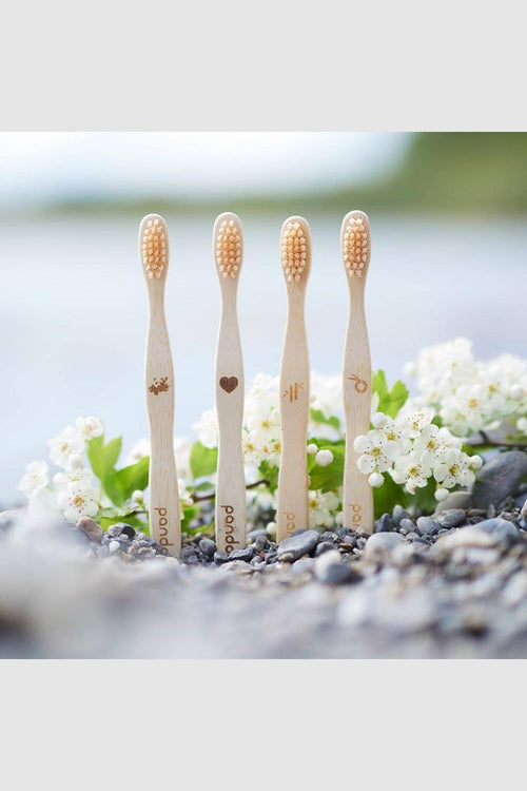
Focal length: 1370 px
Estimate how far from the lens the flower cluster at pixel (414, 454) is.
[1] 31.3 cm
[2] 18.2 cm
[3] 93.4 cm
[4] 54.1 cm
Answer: [4] 54.1 cm
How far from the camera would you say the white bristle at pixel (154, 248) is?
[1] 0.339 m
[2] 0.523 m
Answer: [2] 0.523 m
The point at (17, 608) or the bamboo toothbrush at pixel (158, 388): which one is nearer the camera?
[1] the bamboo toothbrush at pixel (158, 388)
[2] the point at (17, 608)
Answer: [2] the point at (17, 608)
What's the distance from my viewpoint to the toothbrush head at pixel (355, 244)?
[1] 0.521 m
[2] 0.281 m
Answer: [1] 0.521 m
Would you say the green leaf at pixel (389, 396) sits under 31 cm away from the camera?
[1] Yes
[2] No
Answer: [2] No
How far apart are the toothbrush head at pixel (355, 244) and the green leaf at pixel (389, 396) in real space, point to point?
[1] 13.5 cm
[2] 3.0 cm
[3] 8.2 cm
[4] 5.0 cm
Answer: [3] 8.2 cm
